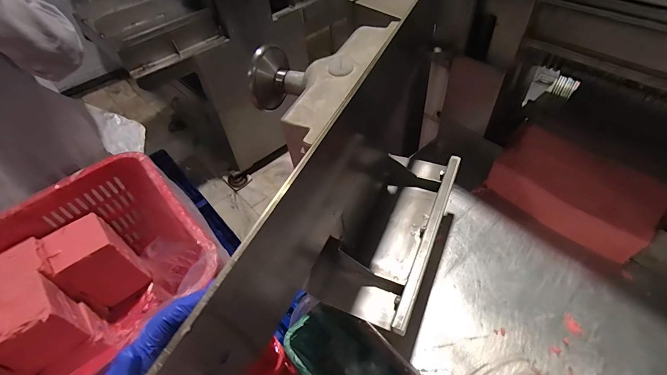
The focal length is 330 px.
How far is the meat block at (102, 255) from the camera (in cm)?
62.5
